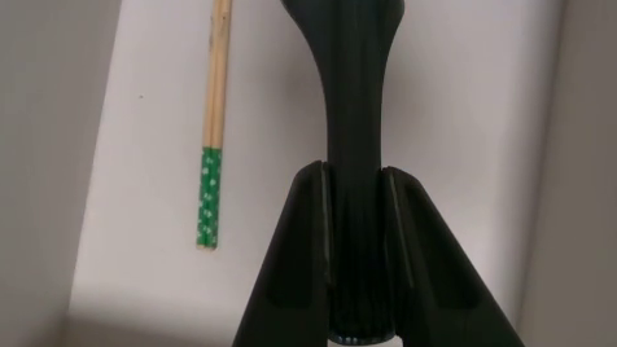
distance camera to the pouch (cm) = not found
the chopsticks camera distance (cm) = 33.6
